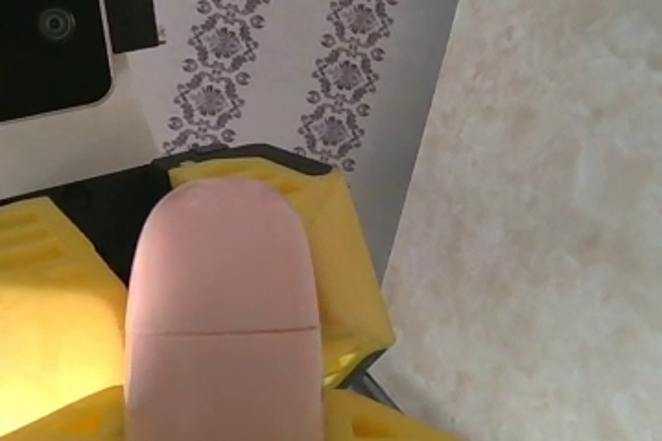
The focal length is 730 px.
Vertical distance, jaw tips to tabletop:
28.2 centimetres
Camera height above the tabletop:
30.7 centimetres
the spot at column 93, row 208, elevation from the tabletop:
30.3 centimetres
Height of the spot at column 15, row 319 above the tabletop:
31.2 centimetres
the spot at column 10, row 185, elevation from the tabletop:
32.5 centimetres
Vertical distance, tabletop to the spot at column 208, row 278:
29.2 centimetres
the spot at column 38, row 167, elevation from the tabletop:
31.9 centimetres
